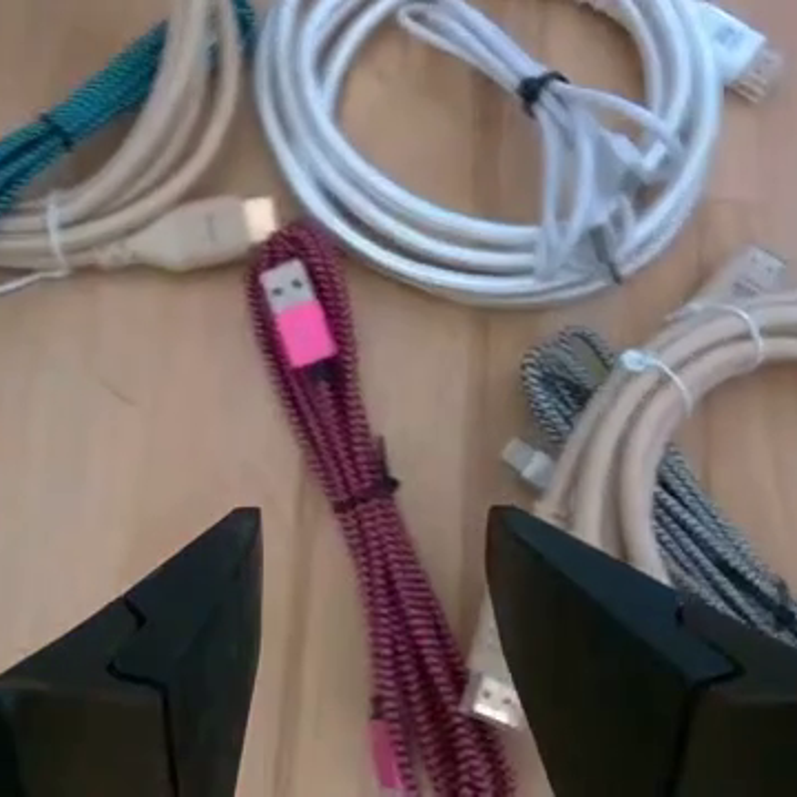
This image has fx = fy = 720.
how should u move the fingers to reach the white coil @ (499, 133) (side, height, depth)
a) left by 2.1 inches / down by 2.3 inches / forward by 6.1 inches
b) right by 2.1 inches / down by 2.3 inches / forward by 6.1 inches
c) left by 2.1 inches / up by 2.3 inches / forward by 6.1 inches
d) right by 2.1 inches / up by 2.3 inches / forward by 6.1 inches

d

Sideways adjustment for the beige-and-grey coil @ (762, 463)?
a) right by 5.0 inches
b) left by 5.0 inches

a

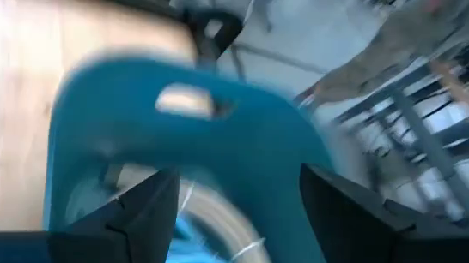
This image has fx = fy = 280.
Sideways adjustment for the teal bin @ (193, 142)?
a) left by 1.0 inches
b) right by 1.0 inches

a

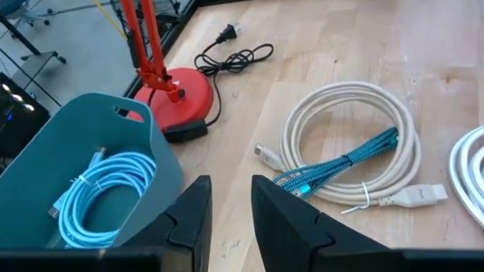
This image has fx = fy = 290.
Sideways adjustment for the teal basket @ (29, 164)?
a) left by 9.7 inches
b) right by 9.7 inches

a

